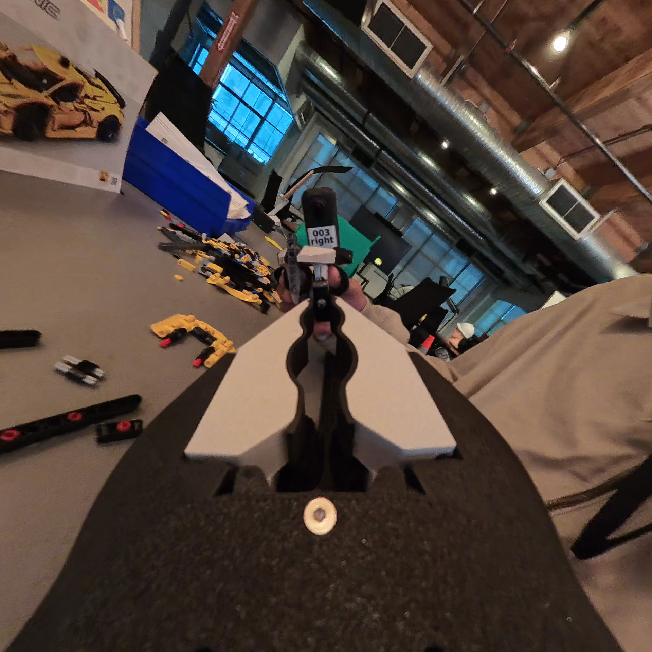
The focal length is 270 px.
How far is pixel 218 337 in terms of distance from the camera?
29.6cm

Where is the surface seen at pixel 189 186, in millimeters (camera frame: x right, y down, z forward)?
(-265, -271, 530)

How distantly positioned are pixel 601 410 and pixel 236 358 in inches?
12.58

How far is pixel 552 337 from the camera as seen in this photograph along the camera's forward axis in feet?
1.053

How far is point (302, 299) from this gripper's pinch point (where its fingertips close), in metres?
0.155

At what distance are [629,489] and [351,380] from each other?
10.02 inches

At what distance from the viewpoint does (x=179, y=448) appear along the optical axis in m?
0.065

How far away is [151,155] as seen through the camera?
0.511 m

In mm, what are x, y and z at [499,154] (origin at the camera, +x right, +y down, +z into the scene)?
(1989, -1969, 3144)

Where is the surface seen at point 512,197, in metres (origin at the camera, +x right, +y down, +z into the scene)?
(2.408, -1.659, 3.530)

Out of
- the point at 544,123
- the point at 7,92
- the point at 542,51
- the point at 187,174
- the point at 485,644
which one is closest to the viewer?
the point at 485,644

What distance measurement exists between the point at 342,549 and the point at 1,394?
0.639ft

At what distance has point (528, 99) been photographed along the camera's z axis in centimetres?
314.2

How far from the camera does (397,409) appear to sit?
7.5cm

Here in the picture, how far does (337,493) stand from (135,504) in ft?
0.133

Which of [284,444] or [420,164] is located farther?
[420,164]

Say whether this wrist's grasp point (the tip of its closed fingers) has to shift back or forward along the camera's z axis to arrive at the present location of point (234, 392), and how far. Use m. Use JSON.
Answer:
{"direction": "back", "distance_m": 0.073}

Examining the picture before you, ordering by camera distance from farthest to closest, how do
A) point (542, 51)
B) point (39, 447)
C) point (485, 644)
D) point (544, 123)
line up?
point (544, 123) → point (542, 51) → point (39, 447) → point (485, 644)

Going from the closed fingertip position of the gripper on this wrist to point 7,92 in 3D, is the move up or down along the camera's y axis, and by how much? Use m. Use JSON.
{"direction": "up", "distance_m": 0.213}

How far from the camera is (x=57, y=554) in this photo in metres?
0.110

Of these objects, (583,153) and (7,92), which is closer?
(7,92)

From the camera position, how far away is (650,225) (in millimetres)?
3339

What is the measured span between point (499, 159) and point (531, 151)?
79.5 centimetres

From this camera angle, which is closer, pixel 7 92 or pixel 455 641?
pixel 455 641

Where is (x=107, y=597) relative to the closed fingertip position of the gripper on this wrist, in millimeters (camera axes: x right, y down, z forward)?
(-33, 55, -112)

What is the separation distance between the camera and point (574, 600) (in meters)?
0.043

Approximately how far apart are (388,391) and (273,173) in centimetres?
344.6
